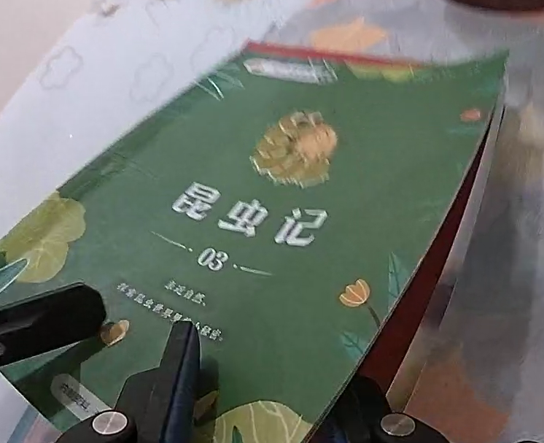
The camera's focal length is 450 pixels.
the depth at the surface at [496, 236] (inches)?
7 in, roughly.
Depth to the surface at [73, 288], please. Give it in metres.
Depth: 0.13 m.
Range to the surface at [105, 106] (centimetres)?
Approximately 37 cm.
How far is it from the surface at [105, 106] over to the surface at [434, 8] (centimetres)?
About 29 cm apart.
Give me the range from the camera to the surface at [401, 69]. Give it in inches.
The surface at [401, 69] sits about 8 in away.
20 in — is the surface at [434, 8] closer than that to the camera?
yes
